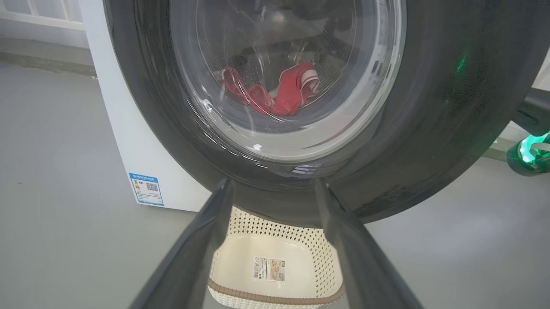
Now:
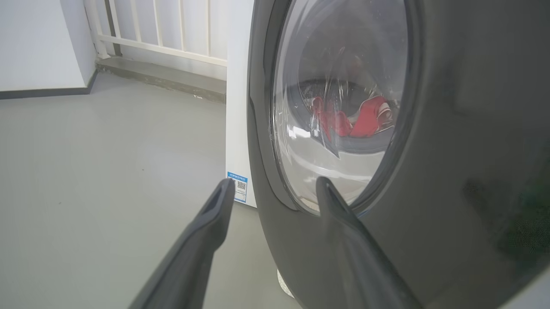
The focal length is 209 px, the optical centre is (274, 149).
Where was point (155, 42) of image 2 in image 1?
[27, 10]
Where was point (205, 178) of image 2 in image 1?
[110, 182]
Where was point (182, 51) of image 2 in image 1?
[67, 21]
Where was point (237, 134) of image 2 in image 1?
[127, 124]
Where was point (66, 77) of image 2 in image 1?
out of view
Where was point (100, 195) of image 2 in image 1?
out of view
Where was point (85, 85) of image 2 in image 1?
out of view
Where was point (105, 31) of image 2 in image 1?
out of view
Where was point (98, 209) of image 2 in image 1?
out of view
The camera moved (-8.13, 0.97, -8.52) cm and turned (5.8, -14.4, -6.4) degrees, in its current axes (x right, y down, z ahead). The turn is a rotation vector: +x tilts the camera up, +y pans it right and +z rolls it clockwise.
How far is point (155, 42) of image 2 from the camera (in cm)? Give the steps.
Match in image 1: (27, 10)
Lens distortion: too large to triangulate
Depth by eye ≈ 125.4 cm
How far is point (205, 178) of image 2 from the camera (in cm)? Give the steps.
Match in image 1: (110, 182)
Lens distortion: too large to triangulate
Depth by eye ≈ 81.3 cm
